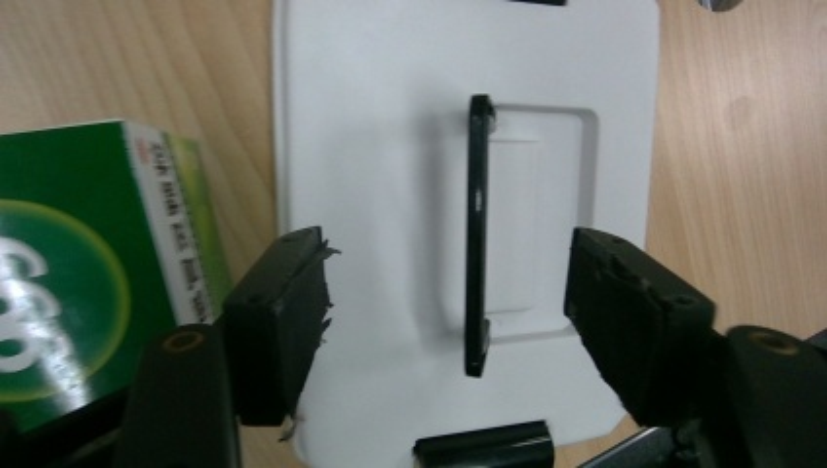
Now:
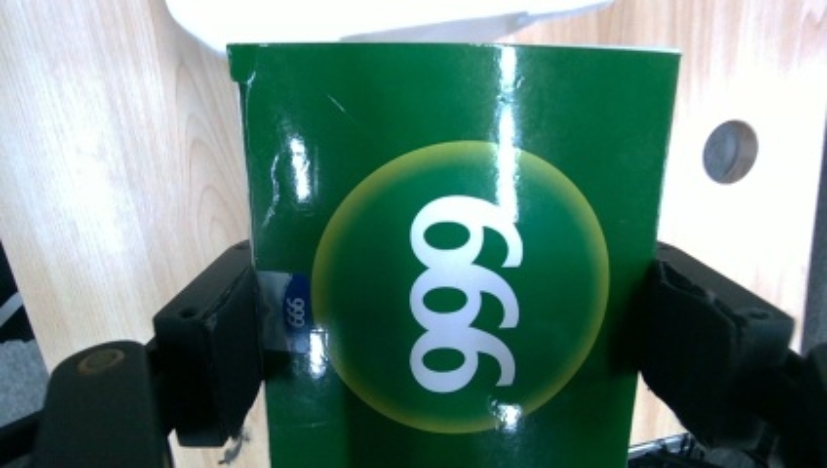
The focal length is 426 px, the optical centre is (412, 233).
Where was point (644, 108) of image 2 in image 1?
moved
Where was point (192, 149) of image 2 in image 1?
out of view
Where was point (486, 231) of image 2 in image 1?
moved
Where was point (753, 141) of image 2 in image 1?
out of view
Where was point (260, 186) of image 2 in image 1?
moved
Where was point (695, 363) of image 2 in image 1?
on the gripper
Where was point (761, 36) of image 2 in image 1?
out of view
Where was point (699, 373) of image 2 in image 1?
on the gripper
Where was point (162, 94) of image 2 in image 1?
out of view
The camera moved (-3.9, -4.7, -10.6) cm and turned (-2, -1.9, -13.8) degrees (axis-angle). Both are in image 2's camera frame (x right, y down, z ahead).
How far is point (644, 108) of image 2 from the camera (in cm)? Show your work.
Match in image 1: it moved, so can't triangulate
Depth by eye ≈ 7.1 cm
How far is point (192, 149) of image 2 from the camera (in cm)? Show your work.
Match in image 1: out of view, so can't triangulate
Depth by eye ≈ 26.6 cm
